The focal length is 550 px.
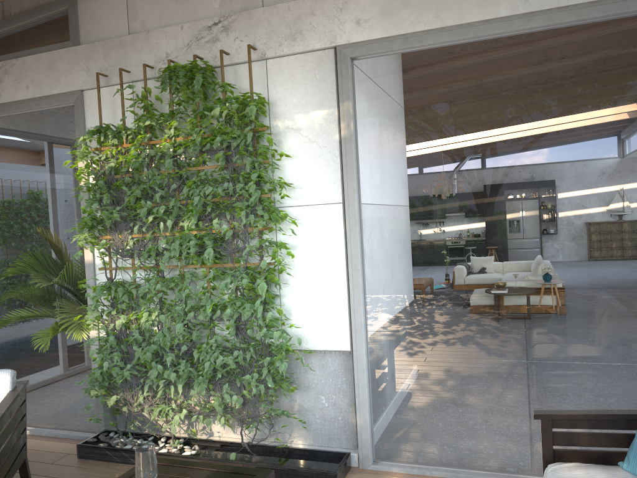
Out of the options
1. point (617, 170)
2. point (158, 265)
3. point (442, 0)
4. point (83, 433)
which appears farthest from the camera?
point (83, 433)

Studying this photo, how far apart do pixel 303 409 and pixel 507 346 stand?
1.40 m

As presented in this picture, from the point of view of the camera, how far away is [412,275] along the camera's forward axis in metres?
3.36

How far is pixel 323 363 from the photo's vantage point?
3639 mm

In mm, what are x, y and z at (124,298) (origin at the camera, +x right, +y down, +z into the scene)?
(-1354, 414, 3842)

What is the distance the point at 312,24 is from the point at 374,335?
78.1 inches

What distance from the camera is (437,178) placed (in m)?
3.28

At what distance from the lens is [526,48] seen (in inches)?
121

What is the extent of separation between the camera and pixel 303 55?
351cm

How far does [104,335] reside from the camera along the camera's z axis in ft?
13.0

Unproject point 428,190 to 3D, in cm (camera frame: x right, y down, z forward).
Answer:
(66, -29, 331)

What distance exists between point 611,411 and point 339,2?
269 centimetres

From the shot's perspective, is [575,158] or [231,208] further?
[231,208]

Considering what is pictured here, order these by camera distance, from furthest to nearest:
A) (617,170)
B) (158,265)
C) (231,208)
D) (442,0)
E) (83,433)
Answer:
(83,433) → (158,265) → (231,208) → (442,0) → (617,170)

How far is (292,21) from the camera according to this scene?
3.49 meters

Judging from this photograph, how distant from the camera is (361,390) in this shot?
346cm

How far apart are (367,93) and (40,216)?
9.08 ft

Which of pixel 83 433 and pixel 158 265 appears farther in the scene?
pixel 83 433

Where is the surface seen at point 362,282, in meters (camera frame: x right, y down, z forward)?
(0.27, 0.27, 3.45)

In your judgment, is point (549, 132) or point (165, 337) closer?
point (549, 132)

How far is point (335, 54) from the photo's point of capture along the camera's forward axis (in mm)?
3442

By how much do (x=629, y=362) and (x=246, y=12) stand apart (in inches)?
122

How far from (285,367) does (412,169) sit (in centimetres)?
146
